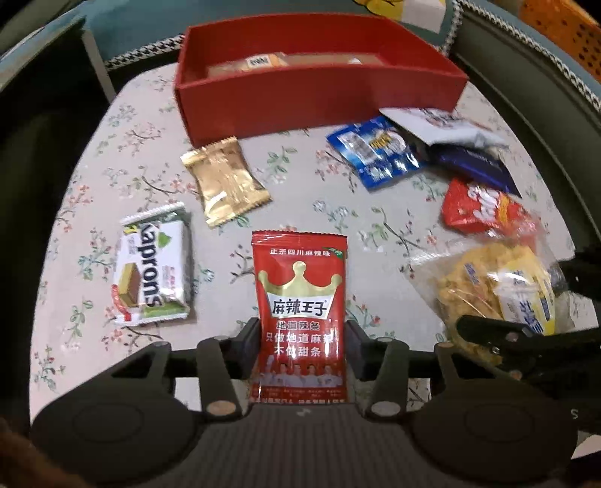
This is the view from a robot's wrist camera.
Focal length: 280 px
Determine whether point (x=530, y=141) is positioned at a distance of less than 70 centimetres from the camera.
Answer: yes
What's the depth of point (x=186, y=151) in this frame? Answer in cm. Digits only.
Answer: 23
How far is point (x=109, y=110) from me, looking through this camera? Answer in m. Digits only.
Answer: 0.27
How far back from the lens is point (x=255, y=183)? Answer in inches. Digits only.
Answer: 8
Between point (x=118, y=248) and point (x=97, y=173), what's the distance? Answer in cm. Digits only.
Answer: 11
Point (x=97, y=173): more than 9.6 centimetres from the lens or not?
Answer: yes
